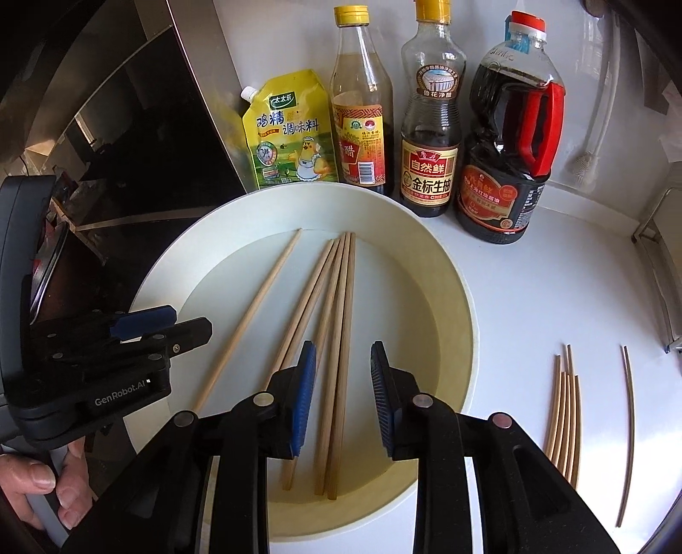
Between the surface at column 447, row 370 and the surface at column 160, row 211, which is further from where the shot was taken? The surface at column 160, row 211.
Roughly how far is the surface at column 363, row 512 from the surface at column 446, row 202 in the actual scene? Roughly 30.6 cm.
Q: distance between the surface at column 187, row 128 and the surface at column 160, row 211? Roughly 22.6 cm.
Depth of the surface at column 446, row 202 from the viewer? Roughly 28.1 cm.
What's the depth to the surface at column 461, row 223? Roughly 28.5 cm.
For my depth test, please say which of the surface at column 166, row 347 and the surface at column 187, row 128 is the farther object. The surface at column 187, row 128.
